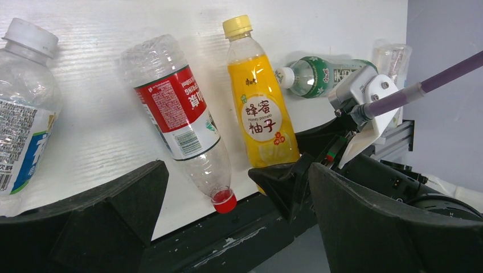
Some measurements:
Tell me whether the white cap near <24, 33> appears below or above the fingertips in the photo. above
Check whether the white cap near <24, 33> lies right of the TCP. no
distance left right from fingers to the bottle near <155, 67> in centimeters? 8.2 centimeters to the left
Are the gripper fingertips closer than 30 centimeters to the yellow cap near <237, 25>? yes
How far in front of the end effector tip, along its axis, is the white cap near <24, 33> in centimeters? 9.8 centimeters
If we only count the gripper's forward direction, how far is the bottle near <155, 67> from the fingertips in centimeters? 11.8 centimeters
